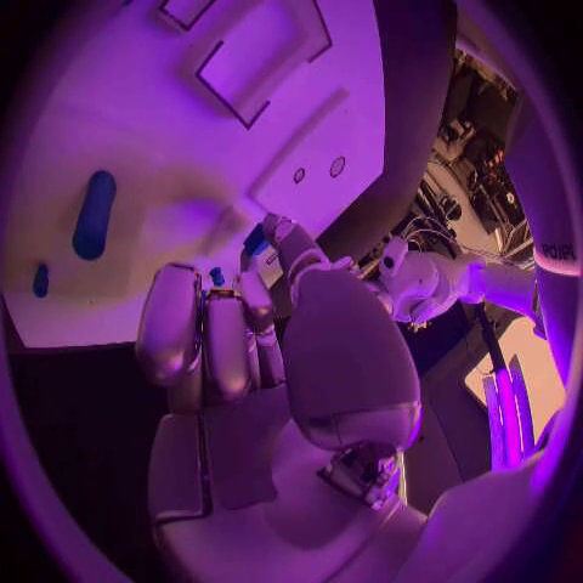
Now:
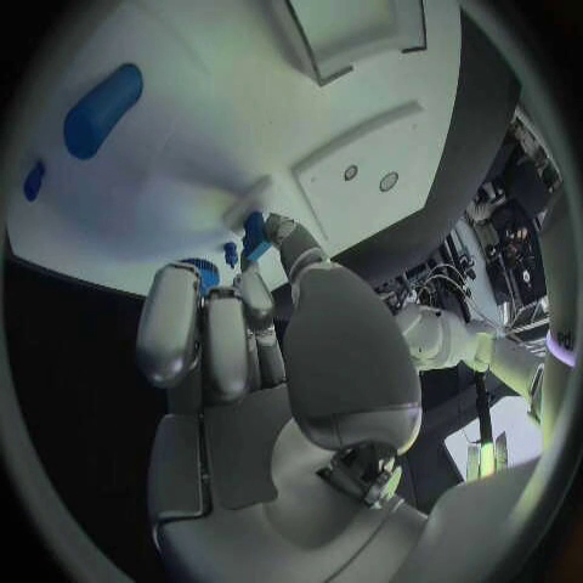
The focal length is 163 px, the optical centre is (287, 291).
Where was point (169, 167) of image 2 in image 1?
[152, 230]
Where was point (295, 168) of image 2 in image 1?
[250, 191]
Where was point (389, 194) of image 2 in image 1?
[342, 176]
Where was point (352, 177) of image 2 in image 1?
[302, 178]
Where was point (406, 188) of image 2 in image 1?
[358, 164]
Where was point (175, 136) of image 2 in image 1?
[152, 207]
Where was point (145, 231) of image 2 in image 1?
[144, 284]
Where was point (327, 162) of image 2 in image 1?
[275, 176]
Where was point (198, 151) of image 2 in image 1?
[172, 210]
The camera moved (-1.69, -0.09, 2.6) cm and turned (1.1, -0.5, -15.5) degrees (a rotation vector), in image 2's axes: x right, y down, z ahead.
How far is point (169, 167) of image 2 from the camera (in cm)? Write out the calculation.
Same point in image 1: (152, 230)
Lens distortion: too large to triangulate
Depth by eye ≈ 7.5 cm
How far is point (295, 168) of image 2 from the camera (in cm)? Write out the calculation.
Same point in image 1: (250, 191)
Lens distortion: too large to triangulate
Depth by eye ≈ 10.9 cm
